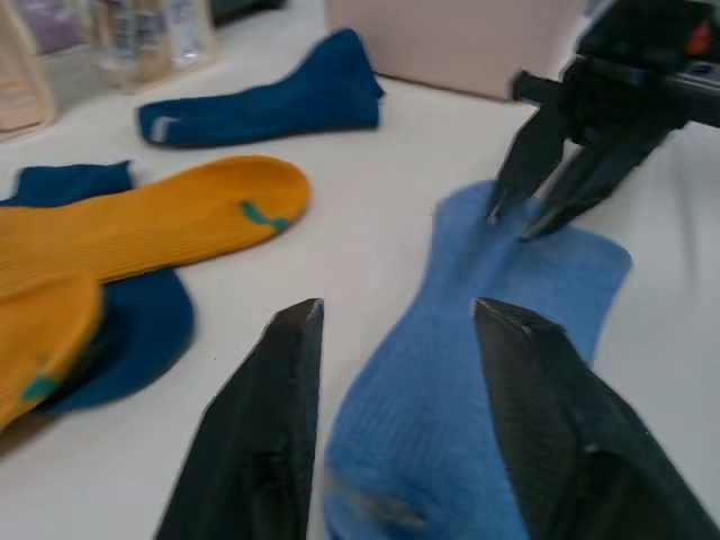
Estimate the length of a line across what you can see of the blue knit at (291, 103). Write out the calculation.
True span ≈ 16.8 cm
Opposite edges: (179, 147), (373, 73)
Apparent span = √((373 − 179)² + (147 − 73)²) = 208 px
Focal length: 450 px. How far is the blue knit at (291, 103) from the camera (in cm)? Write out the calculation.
Depth = focal length × true span ÷ apparent span = 450 × 16.8 ÷ 208 = 36.3 cm
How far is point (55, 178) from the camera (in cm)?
28.6
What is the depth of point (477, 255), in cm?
23.5
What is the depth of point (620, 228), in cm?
26.0
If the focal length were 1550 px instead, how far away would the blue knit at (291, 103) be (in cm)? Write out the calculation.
Depth = focal length × true span ÷ apparent span = 1550 × 16.8 ÷ 208 = 125.2 cm
